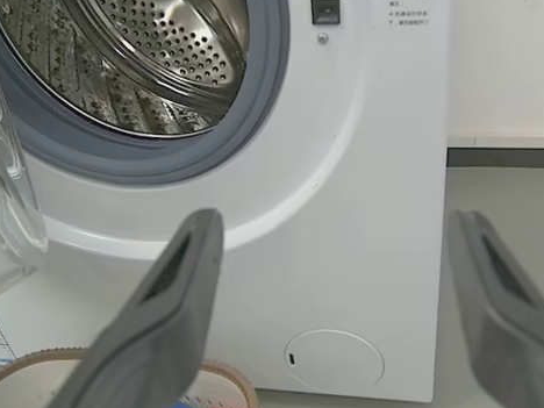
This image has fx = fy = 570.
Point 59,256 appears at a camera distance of 25.4 inches.
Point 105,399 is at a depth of 3.1 inches.
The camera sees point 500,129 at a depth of 42.0 inches.
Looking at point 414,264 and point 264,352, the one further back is point 264,352.
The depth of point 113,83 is 34.6 inches.
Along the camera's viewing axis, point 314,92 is 19.3 inches out.
